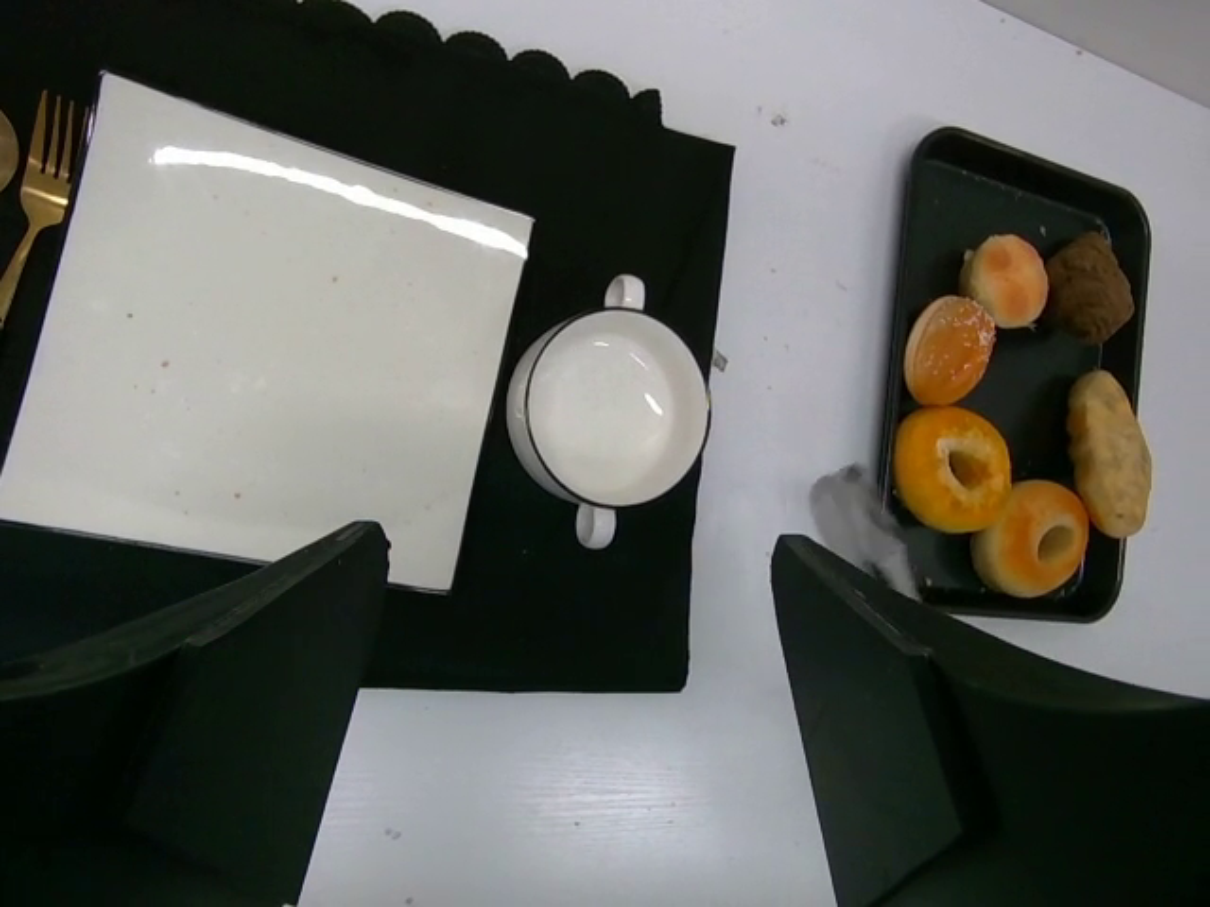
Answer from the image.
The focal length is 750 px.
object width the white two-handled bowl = 11.1 centimetres
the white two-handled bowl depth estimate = 42.7 centimetres
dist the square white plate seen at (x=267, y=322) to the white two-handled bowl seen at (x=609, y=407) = 18.6 centimetres
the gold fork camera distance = 34.2 centimetres
